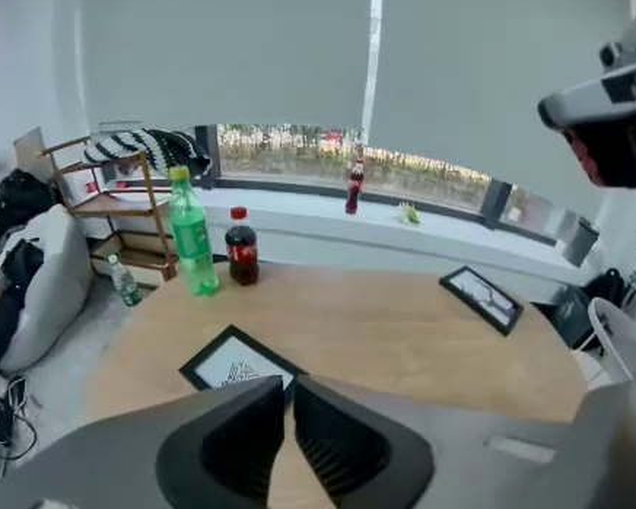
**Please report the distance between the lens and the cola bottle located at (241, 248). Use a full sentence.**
From where the picture was taken, the cola bottle located at (241, 248) is about 15.6 inches away.

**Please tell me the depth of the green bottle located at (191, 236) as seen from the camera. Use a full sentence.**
The distance between the lens and the green bottle located at (191, 236) is 13.0 inches.

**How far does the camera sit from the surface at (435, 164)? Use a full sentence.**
Along the camera's viewing axis, the surface at (435, 164) is 46.1 inches out.

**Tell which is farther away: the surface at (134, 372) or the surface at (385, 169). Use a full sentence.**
Looking at the surface at (134, 372) and the surface at (385, 169), the one further back is the surface at (385, 169).

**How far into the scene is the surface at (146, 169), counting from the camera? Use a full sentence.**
In camera coordinates, the surface at (146, 169) has a depth of 25.8 inches.

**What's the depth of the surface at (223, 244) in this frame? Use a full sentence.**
From the viewpoint of this photo, the surface at (223, 244) is 44.6 inches away.

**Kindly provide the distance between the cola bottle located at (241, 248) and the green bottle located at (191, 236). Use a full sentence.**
The 3D distance between the cola bottle located at (241, 248) and the green bottle located at (191, 236) comes to 3.7 inches.

